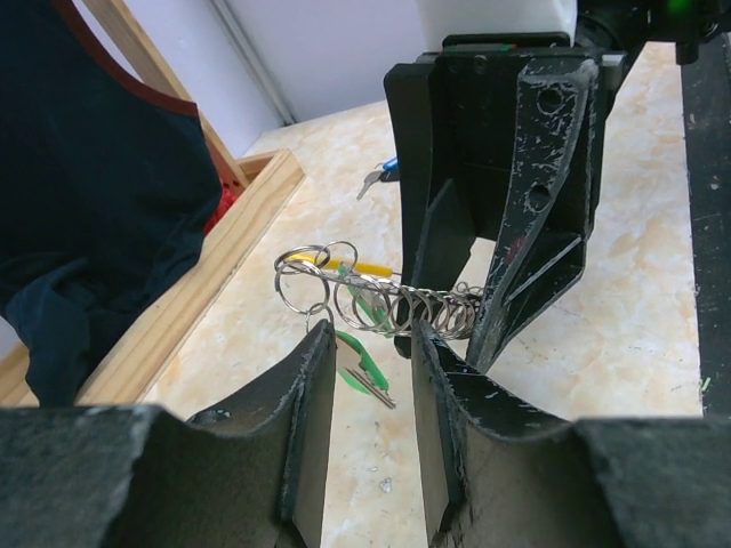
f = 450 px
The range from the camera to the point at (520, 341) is 31 centimeters.
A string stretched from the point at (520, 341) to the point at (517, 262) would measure 16 centimeters.
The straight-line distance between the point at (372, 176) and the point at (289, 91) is 44 centimeters.
